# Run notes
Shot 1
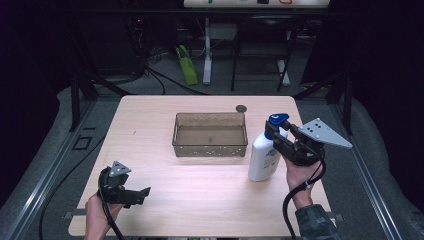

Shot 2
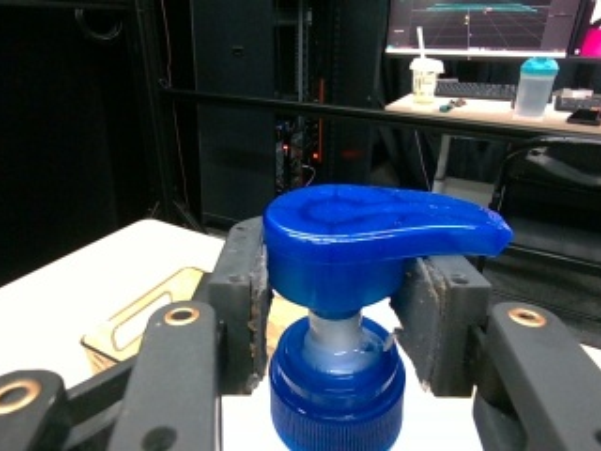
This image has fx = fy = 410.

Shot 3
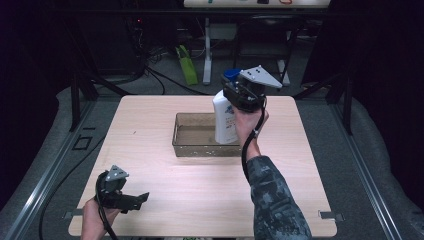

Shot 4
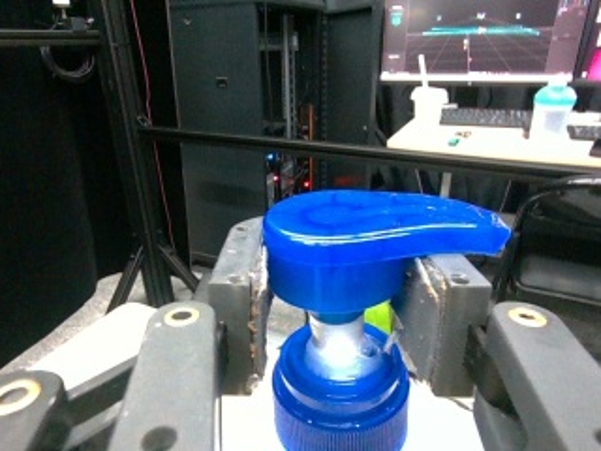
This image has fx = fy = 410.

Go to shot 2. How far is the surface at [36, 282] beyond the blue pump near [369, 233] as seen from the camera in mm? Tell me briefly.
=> 523 mm.
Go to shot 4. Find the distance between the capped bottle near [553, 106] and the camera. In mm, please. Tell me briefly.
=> Close to 986 mm.
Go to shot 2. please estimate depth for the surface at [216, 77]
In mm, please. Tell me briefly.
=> 1676 mm or so.
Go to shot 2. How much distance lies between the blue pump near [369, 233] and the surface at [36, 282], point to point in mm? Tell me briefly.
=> About 669 mm.
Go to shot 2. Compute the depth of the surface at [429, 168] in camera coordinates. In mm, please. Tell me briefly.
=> Maybe 2042 mm.
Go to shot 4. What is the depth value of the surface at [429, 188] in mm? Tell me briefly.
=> 1918 mm or so.
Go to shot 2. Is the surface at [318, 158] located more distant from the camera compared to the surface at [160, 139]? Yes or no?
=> Yes.
